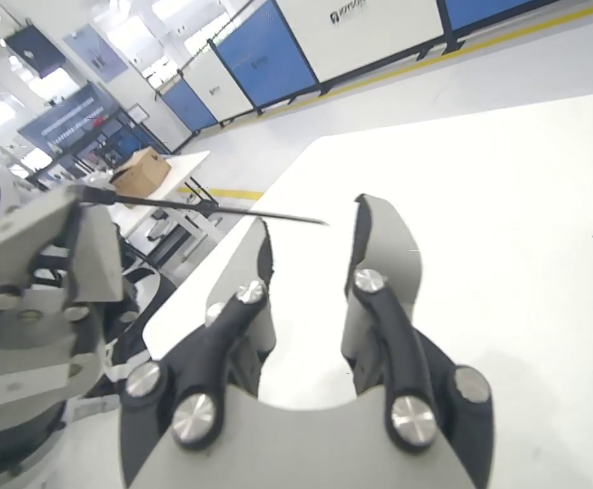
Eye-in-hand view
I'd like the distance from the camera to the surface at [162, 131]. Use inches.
184.6 inches

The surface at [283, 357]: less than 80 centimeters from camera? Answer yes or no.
Yes

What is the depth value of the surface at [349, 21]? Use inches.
91.0 inches

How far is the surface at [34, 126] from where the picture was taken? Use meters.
3.929 meters

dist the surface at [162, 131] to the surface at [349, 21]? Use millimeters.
3543 millimeters

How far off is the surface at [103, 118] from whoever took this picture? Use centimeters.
419.1 centimeters

